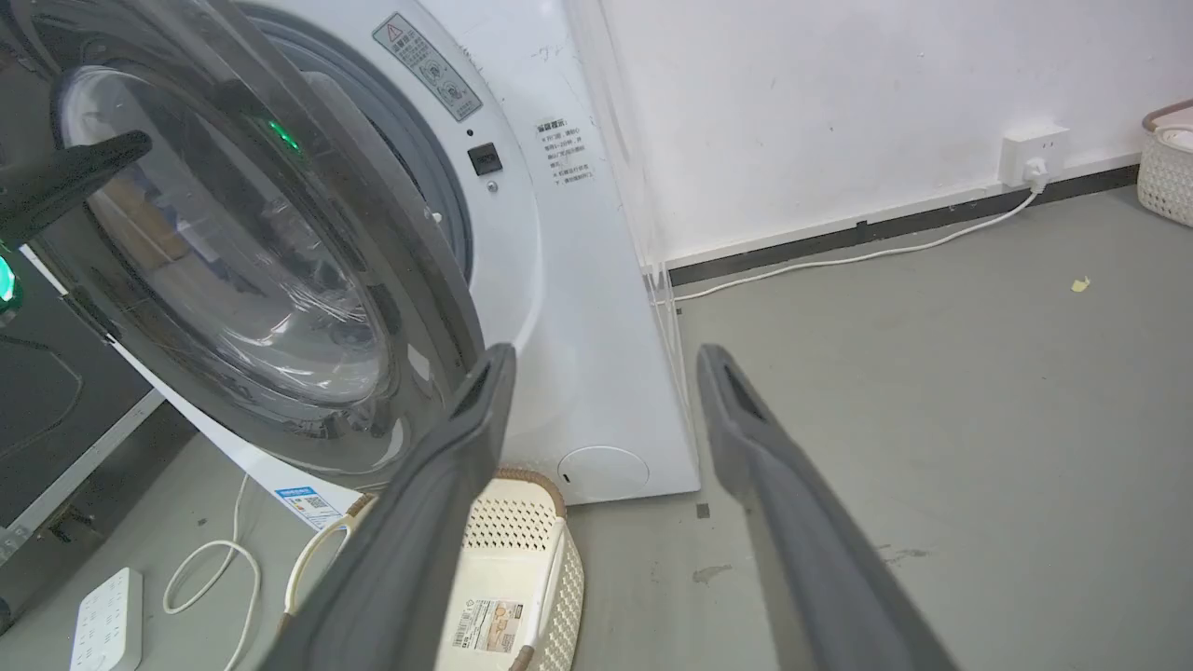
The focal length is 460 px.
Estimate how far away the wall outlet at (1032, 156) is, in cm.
78.6
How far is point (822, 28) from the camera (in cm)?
72.1
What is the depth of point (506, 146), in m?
0.36
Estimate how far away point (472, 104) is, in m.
0.34
